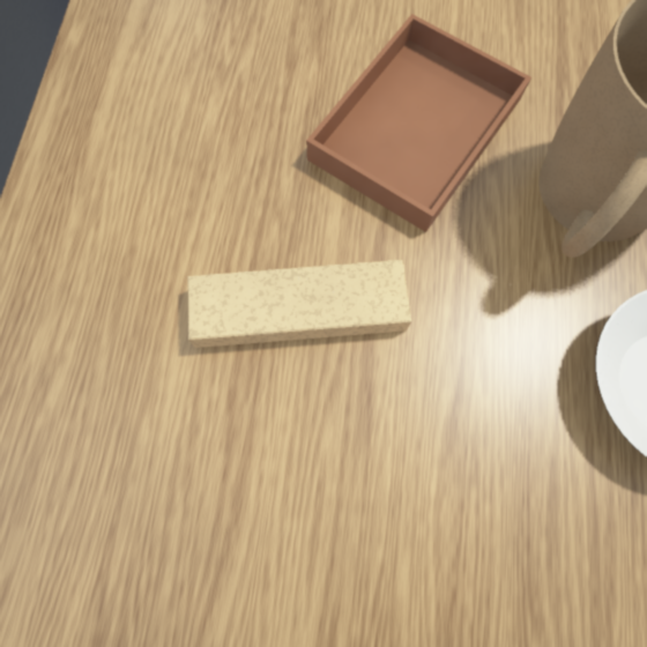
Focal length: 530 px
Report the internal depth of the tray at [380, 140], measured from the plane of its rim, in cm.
1.7 cm.

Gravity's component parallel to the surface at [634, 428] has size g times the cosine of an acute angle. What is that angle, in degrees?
47°.

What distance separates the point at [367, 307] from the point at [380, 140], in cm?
12.0 cm.

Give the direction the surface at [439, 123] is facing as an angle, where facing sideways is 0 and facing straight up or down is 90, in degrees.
90°.

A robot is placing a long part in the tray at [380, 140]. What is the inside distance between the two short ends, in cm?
11.3 cm.

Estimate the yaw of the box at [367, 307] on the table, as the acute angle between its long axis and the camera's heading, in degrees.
85°.

